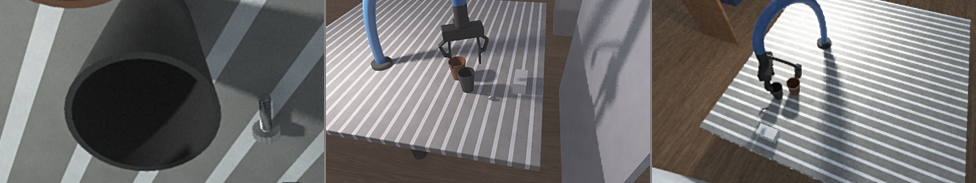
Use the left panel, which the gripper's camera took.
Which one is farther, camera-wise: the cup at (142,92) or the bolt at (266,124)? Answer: the bolt
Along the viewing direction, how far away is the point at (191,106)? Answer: 0.201 metres
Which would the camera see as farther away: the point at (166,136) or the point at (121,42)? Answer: the point at (166,136)
